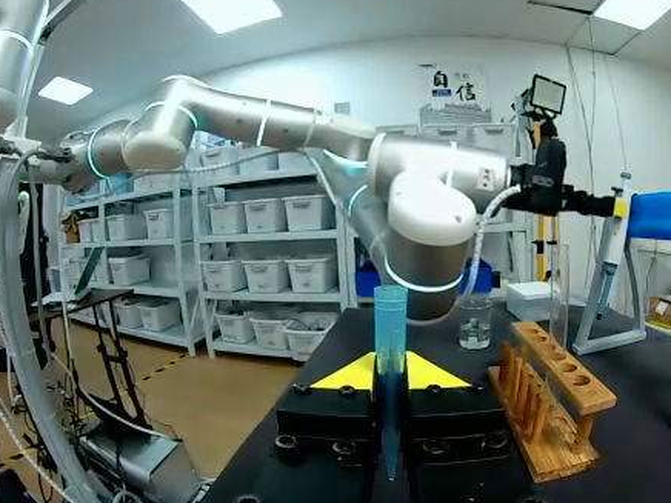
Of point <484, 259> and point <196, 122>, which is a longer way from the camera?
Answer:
point <484, 259>
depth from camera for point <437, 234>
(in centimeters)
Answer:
31.4 cm
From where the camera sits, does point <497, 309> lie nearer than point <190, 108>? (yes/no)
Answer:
no
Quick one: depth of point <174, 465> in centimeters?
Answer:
79.2 cm
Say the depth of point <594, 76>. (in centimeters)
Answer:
191.7 cm
